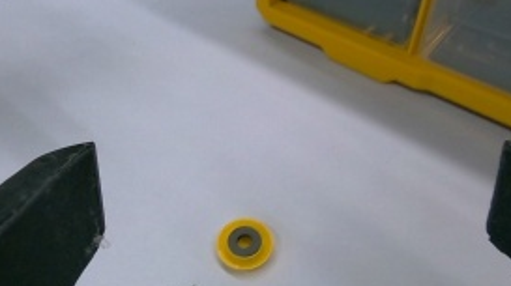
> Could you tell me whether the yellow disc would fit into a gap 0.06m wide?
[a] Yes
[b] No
[a] Yes
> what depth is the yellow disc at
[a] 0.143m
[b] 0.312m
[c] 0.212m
[c] 0.212m
